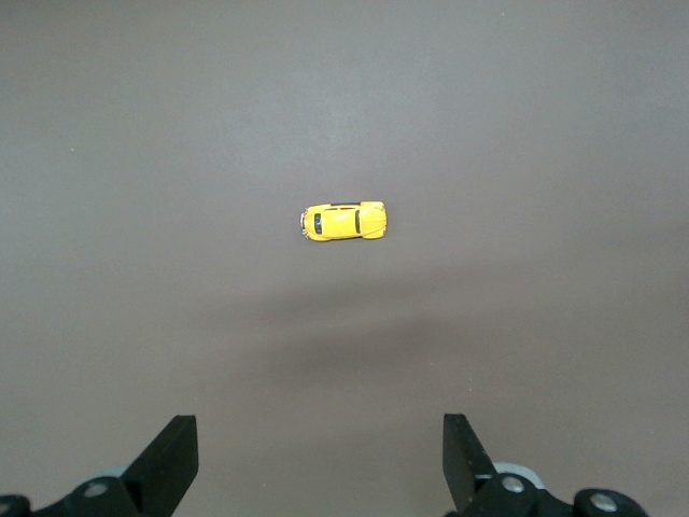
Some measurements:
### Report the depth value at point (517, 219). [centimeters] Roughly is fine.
55 centimeters

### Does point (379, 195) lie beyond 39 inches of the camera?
No

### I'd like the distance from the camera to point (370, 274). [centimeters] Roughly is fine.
56 centimeters

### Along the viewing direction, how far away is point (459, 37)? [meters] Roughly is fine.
0.51 meters

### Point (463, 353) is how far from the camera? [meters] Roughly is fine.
0.58 meters

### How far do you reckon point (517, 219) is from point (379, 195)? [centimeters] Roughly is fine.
19 centimeters

